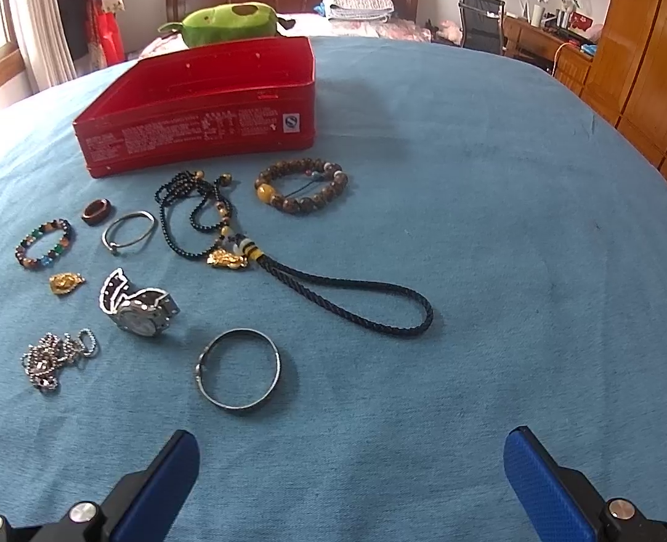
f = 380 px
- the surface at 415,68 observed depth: 572 millimetres.
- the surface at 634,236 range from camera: 310 millimetres.
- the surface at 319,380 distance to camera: 203 millimetres.
